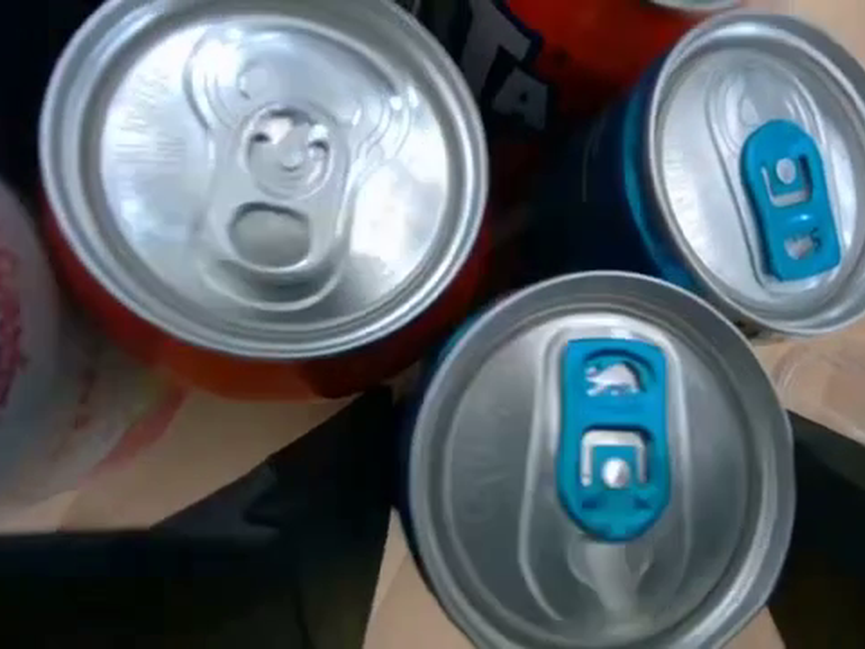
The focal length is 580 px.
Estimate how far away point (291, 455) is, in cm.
7.6
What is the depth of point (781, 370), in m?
0.25
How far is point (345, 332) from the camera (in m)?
0.07
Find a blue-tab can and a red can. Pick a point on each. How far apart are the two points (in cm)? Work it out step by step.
Blue-tab can: pixel (728, 190), depth ≈ 8.1 cm
Red can: pixel (264, 143), depth ≈ 7.2 cm
Offset across the image ≈ 6.1 cm
Depth offset = 8.1 − 7.2 = 0.9 cm
Distance = √(offset across the image² + depth offset²) = √(6.1² + 0.9²) = 6.2 cm
